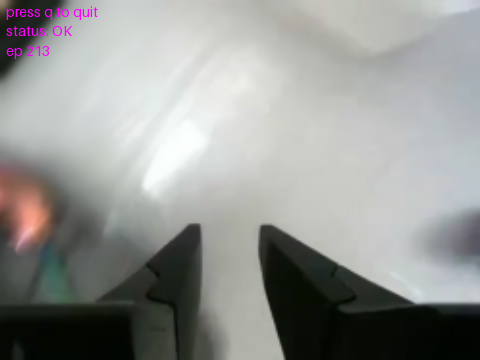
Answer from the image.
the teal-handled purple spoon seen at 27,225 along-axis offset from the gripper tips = 14.1 cm.
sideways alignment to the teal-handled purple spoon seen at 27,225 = Left by 15.4 cm.
